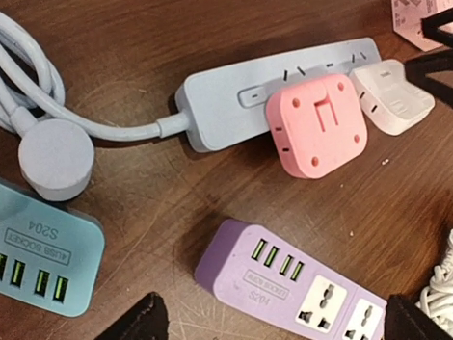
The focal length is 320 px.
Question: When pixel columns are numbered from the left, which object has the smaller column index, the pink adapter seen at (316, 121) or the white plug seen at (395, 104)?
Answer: the pink adapter

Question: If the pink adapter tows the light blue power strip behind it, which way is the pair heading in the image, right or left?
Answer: right

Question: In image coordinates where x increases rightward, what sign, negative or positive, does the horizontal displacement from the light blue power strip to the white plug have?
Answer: positive

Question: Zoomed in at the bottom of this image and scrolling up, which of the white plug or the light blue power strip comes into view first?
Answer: the light blue power strip

